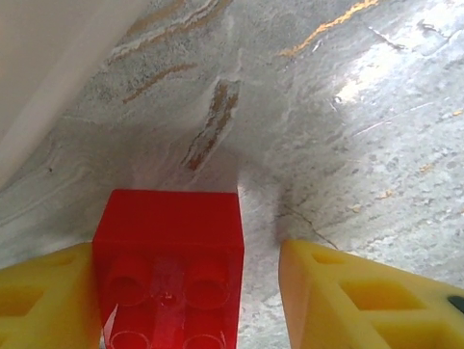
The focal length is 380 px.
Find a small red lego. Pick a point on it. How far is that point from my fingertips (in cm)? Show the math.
Where the fingertips would meet: pixel (191, 262), depth ~ 9.3 cm
Small red lego: pixel (167, 249), depth ~ 7.7 cm
Ahead = object depth - fingertip depth = 7.7 - 9.3 = -1.6 cm
Right of the fingertips ~ -0.5 cm
Down from the fingertips ~ -0.9 cm
Distance = sqrt(ahead**2 + right**2 + down**2) = sqrt((-1.6)**2 + (-0.5)**2 + (-0.9)**2) = 1.9 cm
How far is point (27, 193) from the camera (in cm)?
9.6
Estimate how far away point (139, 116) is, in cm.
8.6
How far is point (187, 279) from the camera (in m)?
0.077
